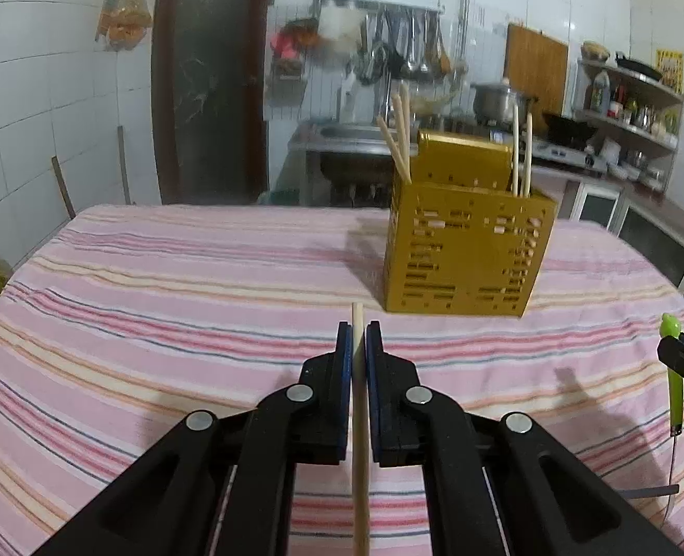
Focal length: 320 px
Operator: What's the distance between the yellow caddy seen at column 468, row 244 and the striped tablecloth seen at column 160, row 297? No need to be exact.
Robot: 31 cm
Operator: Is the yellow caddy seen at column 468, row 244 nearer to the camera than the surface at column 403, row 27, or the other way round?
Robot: the yellow caddy seen at column 468, row 244
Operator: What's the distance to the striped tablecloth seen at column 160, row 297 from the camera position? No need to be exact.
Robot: 30 cm
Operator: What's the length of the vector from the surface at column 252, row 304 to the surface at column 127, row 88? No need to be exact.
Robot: 174 cm
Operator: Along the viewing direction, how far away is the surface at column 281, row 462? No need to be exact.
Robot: 5 cm
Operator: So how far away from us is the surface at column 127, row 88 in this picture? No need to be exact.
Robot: 122 cm
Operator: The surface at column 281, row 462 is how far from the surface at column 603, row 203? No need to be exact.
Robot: 165 cm
